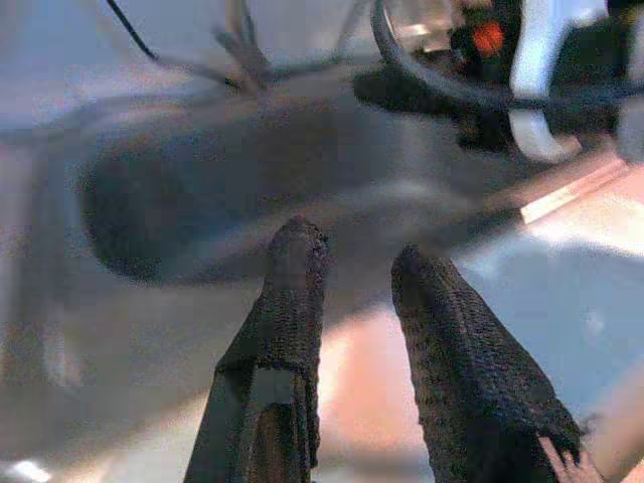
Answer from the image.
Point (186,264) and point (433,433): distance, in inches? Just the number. 17.1
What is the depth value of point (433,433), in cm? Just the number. 7.3
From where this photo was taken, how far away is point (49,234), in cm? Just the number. 25.0
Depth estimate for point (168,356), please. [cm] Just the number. 14.5
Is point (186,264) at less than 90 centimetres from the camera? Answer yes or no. yes
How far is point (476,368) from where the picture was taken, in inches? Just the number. 2.4
